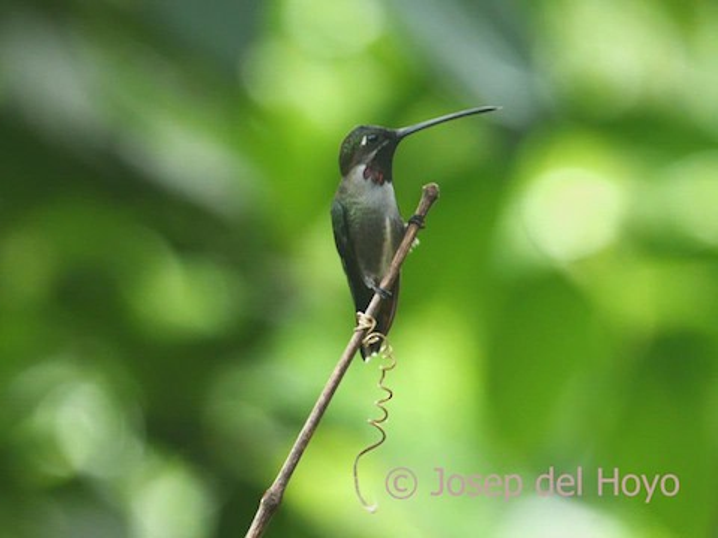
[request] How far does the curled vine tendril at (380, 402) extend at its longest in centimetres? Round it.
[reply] 5 centimeters or so.
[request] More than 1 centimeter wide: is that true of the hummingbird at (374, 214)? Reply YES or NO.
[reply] YES
